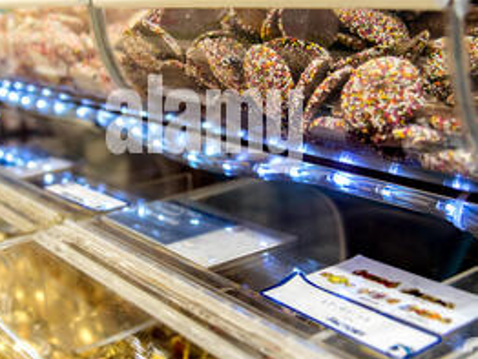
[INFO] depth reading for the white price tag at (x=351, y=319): 54.4 centimeters
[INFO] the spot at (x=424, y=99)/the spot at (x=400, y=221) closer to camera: The spot at (x=424, y=99)
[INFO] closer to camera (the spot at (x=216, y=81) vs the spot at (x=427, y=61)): The spot at (x=427, y=61)
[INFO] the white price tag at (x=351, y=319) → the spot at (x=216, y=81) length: 17.6 centimeters
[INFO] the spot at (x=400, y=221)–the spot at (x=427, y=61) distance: 24.5 centimeters
